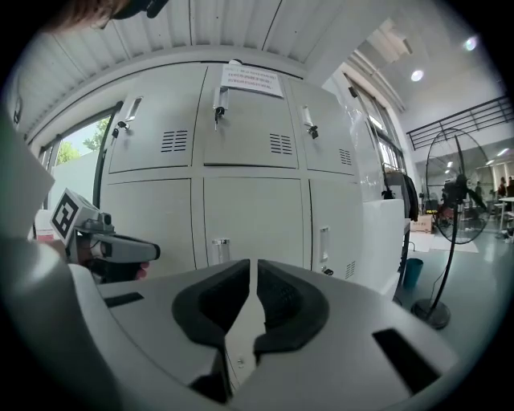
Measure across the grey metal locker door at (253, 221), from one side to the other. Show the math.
Actual span: about 19.7 cm
Edges: (253, 178), (253, 256)
Span in pixels = 256 - 178 = 78 px
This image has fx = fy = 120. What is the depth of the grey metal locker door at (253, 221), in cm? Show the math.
Distance = focal length * actual span / span in pixels = 120 * 19.7 / 78 = 30.3 cm
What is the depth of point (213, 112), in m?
0.277
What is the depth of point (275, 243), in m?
0.305
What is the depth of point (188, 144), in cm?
26.7
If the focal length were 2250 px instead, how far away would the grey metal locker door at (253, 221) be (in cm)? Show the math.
Distance = focal length * actual span / span in pixels = 2250 * 19.7 / 78 = 568.3 cm
